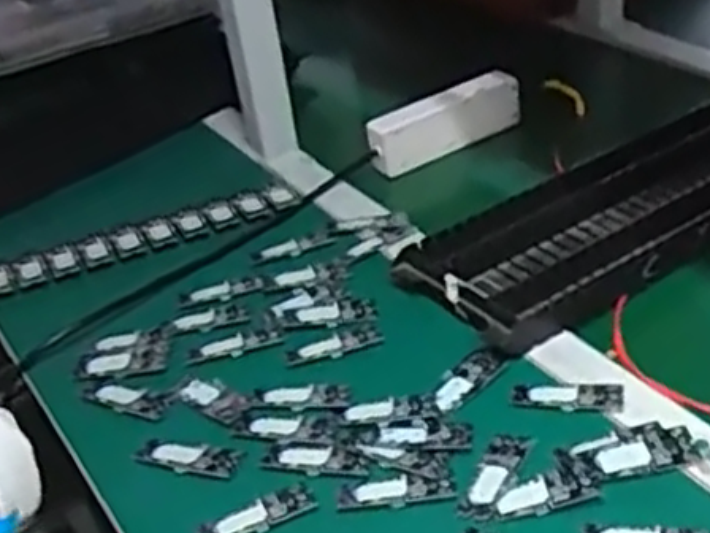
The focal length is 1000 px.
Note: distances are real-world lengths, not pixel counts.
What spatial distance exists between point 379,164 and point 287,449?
15.96 inches

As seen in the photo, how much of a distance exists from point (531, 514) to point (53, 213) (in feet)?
2.15

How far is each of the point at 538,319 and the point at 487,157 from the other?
1.146ft

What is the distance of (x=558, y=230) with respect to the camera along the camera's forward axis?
852mm

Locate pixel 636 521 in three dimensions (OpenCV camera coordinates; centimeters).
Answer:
(16.5, 14.9, 57.2)

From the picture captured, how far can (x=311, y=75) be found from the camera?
1269 mm

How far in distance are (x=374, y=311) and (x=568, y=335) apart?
15.8 cm

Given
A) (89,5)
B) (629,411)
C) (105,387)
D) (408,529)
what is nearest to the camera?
(408,529)

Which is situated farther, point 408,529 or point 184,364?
point 184,364

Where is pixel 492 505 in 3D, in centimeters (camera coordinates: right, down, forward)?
(8.3, 14.5, 59.8)

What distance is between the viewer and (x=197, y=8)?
47.74 inches

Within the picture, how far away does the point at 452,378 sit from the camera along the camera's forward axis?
70.4 centimetres

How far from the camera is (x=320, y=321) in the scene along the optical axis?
31.17 inches

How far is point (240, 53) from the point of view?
1.08m

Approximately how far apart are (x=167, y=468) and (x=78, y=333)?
0.19 meters

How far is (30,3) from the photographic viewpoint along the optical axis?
124.8cm

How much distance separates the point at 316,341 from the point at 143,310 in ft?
0.51

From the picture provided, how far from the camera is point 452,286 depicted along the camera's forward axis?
0.77 metres

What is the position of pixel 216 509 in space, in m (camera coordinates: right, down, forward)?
(-0.089, 0.157, 0.639)

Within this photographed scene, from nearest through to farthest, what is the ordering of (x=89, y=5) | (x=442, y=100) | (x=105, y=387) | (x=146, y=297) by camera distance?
(x=105, y=387) → (x=146, y=297) → (x=442, y=100) → (x=89, y=5)

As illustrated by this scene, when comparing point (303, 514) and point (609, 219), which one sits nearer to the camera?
point (303, 514)

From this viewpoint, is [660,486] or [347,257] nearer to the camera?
[660,486]

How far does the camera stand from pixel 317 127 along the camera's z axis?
132.7 centimetres
